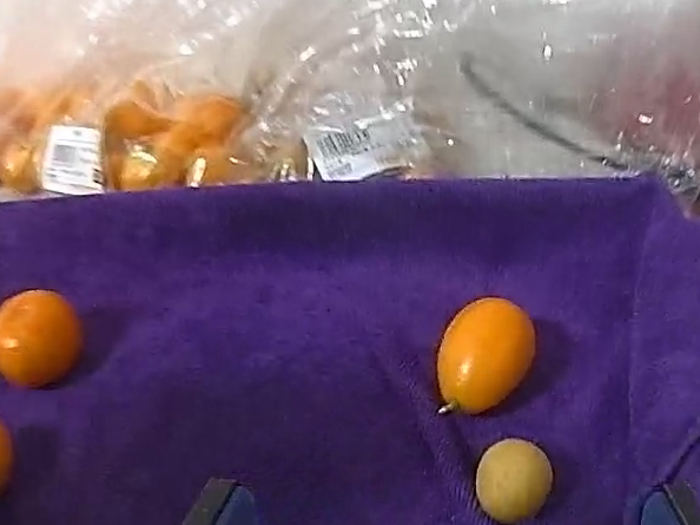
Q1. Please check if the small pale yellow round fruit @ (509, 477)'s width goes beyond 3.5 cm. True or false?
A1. False

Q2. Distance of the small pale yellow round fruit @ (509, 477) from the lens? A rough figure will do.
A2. I'd estimate 22 cm.

